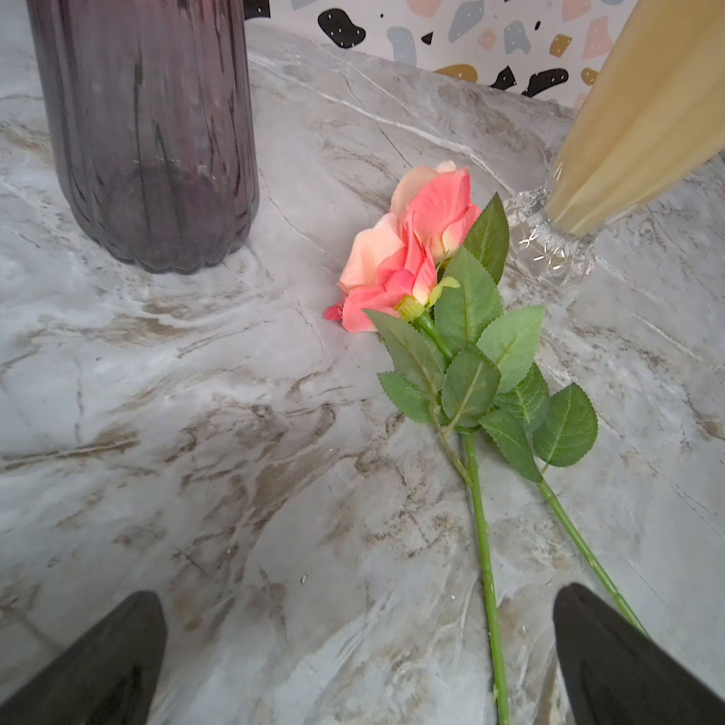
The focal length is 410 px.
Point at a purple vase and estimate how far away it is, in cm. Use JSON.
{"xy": [141, 64], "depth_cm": 15.8}
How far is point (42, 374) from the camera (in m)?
0.195
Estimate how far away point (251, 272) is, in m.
0.252
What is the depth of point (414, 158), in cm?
34.6
